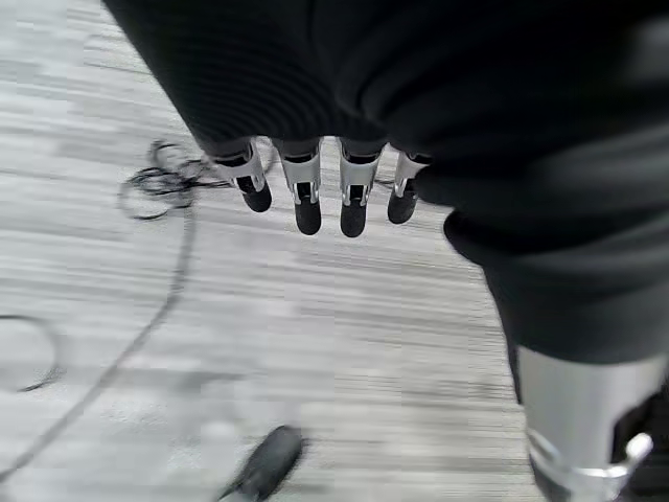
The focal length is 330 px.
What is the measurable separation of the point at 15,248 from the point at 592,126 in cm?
79.4

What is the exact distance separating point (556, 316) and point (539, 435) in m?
0.049

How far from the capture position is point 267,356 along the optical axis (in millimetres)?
603

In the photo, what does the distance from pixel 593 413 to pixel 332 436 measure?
1.910ft

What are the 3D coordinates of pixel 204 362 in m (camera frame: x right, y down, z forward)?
(-0.242, 0.163, 0.581)

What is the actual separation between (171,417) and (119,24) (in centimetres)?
61.7

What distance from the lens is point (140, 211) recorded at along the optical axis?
628 mm

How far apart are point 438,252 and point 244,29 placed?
712mm

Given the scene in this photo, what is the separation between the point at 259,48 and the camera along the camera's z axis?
0.198 feet

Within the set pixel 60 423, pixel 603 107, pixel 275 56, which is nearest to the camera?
pixel 603 107

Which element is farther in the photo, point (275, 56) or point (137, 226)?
point (137, 226)

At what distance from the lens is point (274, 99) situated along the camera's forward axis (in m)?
0.074

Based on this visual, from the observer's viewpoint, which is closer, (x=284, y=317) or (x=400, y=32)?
(x=400, y=32)

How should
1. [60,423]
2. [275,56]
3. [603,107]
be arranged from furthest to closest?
[60,423] > [275,56] > [603,107]

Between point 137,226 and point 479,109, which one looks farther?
point 137,226

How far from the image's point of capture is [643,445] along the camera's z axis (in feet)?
0.275

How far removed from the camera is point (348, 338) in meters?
0.639

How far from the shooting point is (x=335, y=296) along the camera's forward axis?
65.7 cm

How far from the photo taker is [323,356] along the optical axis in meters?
0.621

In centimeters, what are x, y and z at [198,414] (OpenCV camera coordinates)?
(-24.3, 24.5, 55.8)

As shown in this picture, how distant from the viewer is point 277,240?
2.182 feet

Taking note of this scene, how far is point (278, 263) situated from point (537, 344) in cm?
60.5

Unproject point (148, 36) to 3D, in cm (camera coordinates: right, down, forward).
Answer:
(-3.6, -4.4, 6.2)
